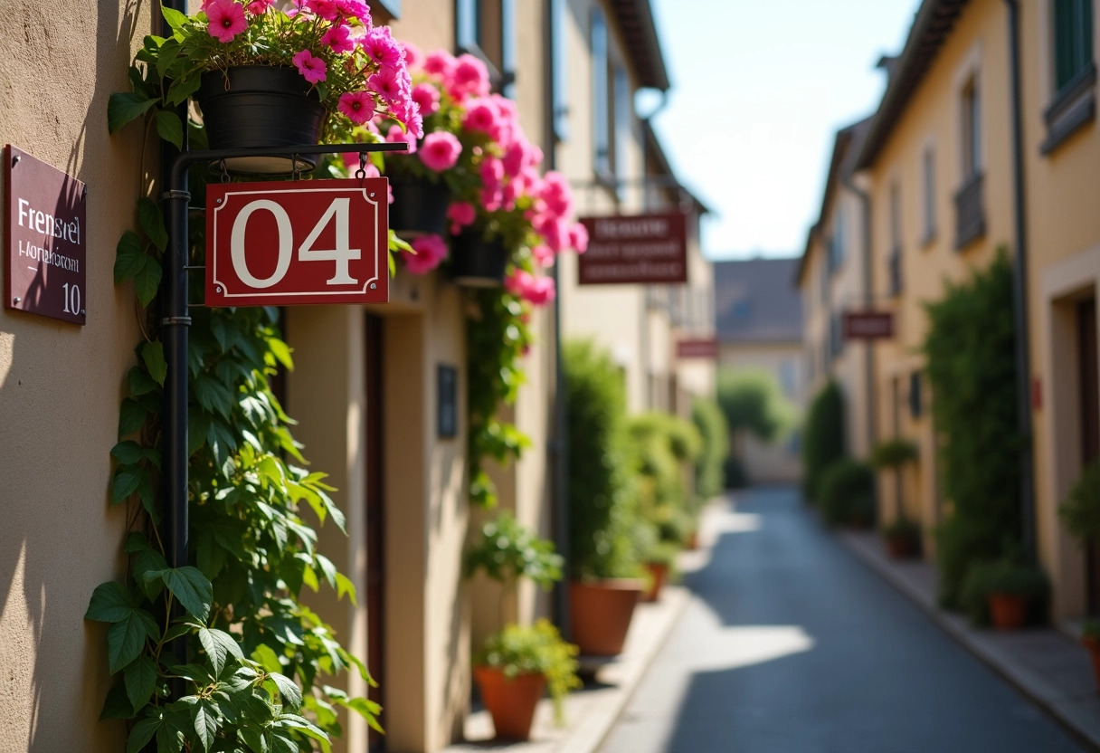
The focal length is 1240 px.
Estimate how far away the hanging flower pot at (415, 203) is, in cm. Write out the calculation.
Edges: (405, 176), (405, 238)
Physical size: about 30.1 cm
Size in the image = 238 - 176 = 62 px
Depth = focal length * physical size / size in the image = 1240 * 30.1 / 62 = 602.0 cm
